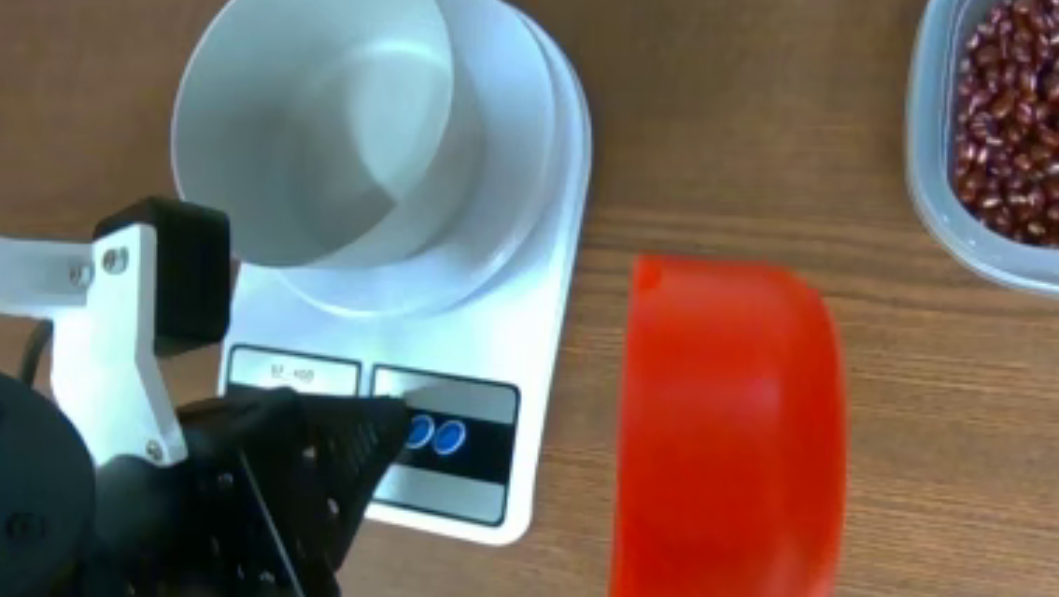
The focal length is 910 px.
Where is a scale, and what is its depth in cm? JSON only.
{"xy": [432, 329], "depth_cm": 36.5}
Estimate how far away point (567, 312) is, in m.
0.373
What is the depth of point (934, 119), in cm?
26.3
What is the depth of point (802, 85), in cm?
35.6
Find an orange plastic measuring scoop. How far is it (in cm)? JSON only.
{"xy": [729, 455], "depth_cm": 9.4}
